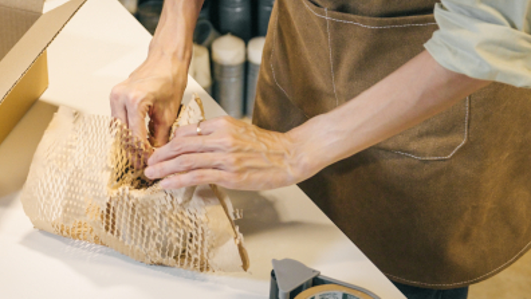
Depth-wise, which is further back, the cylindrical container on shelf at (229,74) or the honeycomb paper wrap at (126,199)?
The cylindrical container on shelf.
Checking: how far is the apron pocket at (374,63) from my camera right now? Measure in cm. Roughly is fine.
Around 105cm.
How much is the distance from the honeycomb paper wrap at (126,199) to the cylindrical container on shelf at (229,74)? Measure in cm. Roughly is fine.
Around 106cm.
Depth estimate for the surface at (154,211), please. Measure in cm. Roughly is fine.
Around 94cm.
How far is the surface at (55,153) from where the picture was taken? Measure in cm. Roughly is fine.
Around 98cm.
